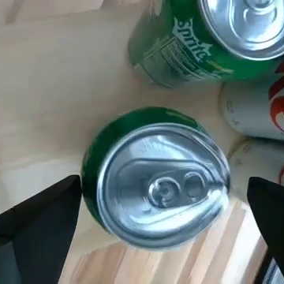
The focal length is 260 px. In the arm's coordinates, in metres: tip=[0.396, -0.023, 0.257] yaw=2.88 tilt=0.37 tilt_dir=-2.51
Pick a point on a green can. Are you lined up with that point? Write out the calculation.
Green can: at (158, 177)
Spot straight below the gripper: (171, 185)
Gap right in the image ≈ -0.007 m
Gap up in the image ≈ 0.005 m
Image right, in the arm's axes = (cos(yaw), sin(yaw)) = (cos(2.88), sin(2.88)) = (-0.966, 0.259)
Image up, in the arm's axes = (-sin(yaw), cos(yaw)) = (-0.259, -0.966)
Move = gap right × image right + gap up × image up = -0.007 × (-0.966, 0.259) + 0.005 × (-0.259, -0.966) = (0.005, -0.007) m
Goal = tip + move = (0.396, -0.023) + (0.005, -0.007) = (0.401, -0.030) m
Length of the move = √(0.005² + (-0.007)²) = 0.009 m
Lined up (within 0.02 m)? 0.009 < 0.02, so yes
